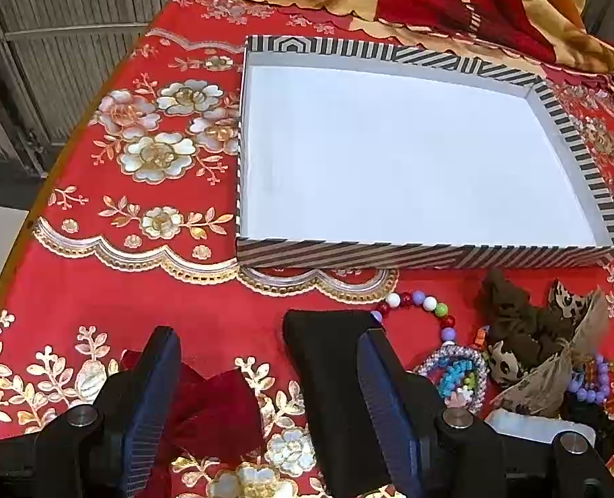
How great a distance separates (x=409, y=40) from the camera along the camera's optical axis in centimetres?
44.1

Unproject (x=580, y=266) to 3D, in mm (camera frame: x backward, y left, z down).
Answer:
(-306, -240, 16)

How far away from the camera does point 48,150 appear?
45.44 inches

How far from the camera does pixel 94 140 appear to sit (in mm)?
296

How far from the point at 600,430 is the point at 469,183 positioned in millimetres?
227

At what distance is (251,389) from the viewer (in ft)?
0.692

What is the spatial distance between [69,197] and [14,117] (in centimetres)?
110.7

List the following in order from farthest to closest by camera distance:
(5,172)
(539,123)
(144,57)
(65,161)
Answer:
(5,172) → (539,123) → (144,57) → (65,161)

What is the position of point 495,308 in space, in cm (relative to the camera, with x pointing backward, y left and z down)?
(-24.9, -12.4, 3.9)

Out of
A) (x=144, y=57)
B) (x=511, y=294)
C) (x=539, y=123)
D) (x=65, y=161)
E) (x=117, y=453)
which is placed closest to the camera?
(x=117, y=453)

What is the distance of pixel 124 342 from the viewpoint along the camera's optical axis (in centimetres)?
23.3

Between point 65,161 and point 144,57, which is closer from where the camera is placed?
point 65,161

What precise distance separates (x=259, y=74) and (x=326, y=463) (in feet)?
1.084

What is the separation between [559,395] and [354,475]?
14.1 cm

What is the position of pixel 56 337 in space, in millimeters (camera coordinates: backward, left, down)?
(-226, 158, 58)

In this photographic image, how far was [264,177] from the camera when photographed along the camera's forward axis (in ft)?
1.004

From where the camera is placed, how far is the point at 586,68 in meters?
0.476

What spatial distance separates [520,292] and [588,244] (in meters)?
0.138

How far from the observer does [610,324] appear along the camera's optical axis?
11.08 inches

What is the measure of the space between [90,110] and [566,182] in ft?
1.502

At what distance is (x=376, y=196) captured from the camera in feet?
1.014

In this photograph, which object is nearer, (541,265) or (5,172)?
(541,265)
